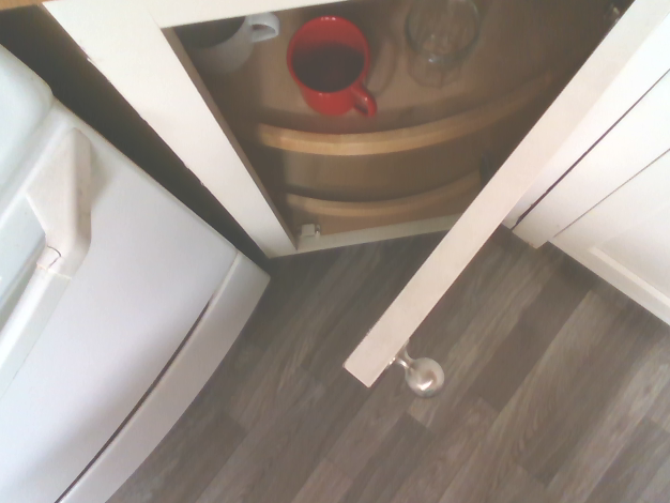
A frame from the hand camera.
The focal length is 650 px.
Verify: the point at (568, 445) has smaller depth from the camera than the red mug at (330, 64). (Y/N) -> N
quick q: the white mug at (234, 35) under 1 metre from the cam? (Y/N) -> Y
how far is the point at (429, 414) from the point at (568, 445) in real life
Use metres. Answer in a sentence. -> Going straight from the point at (568, 445) to the point at (429, 414) covers 0.235 metres.
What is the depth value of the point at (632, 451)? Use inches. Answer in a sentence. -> Measured from the camera, the point at (632, 451) is 43.0 inches away.
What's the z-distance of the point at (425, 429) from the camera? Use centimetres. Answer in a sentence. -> The point at (425, 429) appears at a camera distance of 111.4 centimetres.
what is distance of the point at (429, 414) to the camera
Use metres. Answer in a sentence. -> Seen from the camera, the point at (429, 414) lies at a depth of 1.118 metres.
